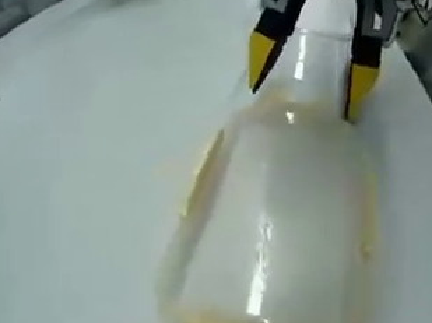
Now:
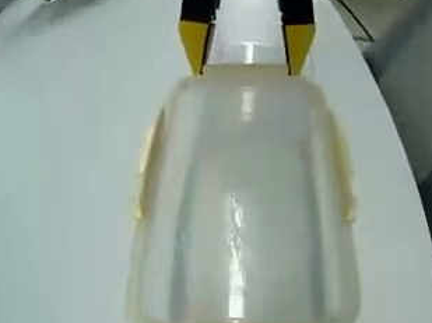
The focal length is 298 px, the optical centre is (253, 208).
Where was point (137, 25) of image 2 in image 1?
[193, 13]
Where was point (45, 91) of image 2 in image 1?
[96, 52]
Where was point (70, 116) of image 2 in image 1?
[116, 69]
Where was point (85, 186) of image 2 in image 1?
[116, 117]
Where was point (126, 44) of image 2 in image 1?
[180, 23]
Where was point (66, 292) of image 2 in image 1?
[64, 203]
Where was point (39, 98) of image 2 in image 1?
[89, 57]
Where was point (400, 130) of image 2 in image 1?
out of view
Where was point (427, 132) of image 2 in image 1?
out of view
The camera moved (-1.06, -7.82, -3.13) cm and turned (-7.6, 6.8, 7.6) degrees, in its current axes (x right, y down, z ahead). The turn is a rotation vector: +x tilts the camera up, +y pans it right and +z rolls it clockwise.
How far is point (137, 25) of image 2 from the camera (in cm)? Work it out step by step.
Match in image 1: (193, 13)
Lens distortion: too large to triangulate
Estimated depth ~ 41.8 cm
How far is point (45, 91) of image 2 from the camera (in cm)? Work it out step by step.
Match in image 1: (96, 52)
Lens distortion: too large to triangulate
Estimated depth ~ 33.8 cm
